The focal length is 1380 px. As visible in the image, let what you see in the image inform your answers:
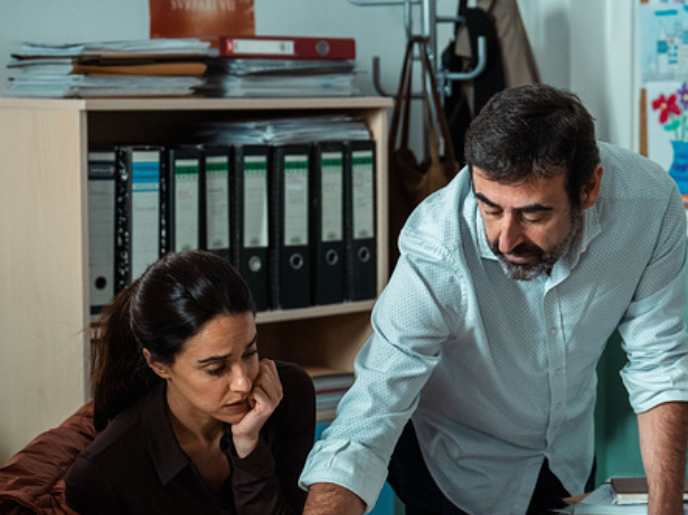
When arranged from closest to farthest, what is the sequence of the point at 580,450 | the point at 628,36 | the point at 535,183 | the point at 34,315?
the point at 535,183, the point at 580,450, the point at 34,315, the point at 628,36

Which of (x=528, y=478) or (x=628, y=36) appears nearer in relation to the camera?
(x=528, y=478)

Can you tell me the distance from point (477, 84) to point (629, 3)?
1.54ft

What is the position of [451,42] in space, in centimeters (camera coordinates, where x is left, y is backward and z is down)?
(-28, -358, -56)

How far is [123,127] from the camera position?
3194mm

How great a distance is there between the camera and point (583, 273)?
2.23 meters

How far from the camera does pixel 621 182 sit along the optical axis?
7.47 feet

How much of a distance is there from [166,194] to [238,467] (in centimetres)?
104

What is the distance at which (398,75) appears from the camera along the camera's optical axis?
3.66 m

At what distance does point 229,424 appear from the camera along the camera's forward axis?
207 centimetres

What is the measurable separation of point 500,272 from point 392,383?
0.31 meters

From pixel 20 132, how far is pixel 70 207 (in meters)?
0.21

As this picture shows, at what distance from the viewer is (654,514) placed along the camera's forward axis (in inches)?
82.9

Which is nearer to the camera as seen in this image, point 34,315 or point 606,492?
point 606,492

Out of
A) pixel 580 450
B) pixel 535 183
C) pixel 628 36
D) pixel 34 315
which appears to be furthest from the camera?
pixel 628 36

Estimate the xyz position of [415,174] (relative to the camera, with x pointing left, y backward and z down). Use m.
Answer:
(-0.18, -3.42, -0.21)

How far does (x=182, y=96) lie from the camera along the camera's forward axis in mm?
2955

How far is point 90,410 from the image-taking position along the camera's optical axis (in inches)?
84.8

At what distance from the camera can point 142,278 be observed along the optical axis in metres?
2.09

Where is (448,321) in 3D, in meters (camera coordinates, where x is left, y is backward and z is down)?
(-0.16, -2.16, 0.10)

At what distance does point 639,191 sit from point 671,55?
133 centimetres

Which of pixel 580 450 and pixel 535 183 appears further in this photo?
pixel 580 450

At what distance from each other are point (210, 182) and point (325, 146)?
0.31 meters
